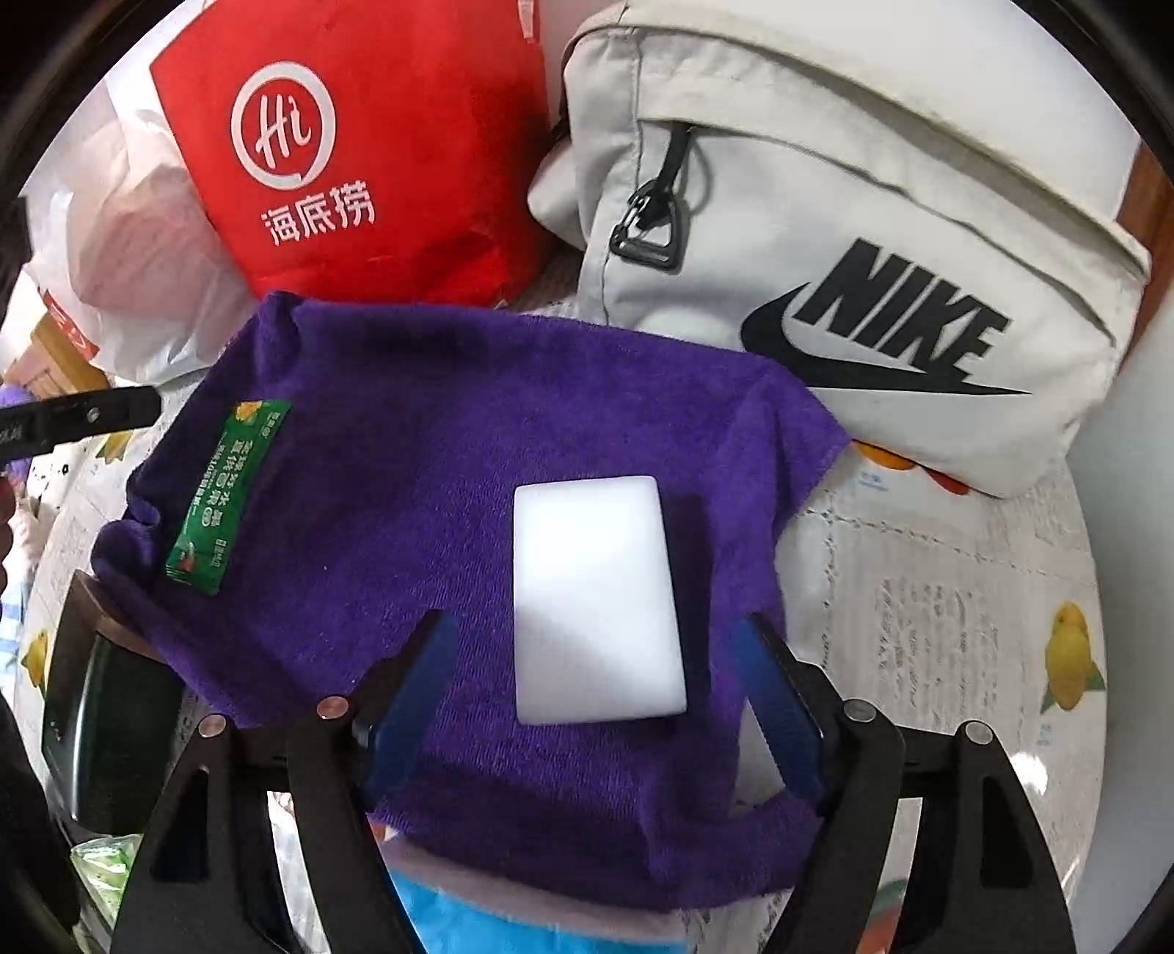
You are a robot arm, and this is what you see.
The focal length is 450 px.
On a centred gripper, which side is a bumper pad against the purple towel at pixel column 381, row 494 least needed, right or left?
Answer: right
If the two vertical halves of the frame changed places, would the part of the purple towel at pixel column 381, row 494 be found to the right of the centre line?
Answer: yes
